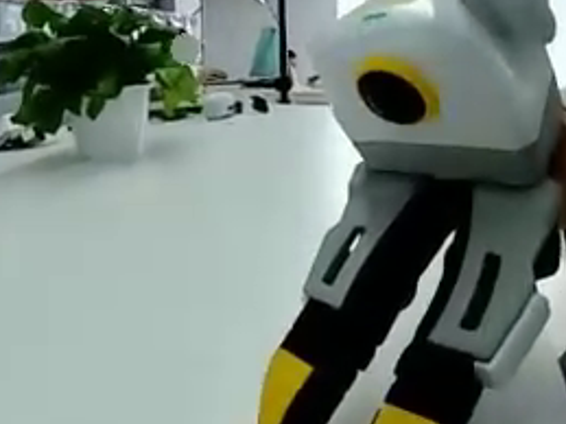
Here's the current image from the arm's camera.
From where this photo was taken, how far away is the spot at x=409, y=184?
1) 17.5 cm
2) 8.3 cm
1)
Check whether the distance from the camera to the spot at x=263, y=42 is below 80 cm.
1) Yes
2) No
2)
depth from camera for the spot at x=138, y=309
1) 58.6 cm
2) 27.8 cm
2)
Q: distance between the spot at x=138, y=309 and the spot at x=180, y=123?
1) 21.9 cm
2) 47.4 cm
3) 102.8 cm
3)
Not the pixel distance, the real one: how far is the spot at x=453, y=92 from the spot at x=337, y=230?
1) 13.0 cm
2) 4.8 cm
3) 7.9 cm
3)
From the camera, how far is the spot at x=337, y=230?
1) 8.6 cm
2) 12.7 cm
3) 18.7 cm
3)
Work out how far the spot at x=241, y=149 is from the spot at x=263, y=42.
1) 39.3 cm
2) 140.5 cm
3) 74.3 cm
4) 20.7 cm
2)
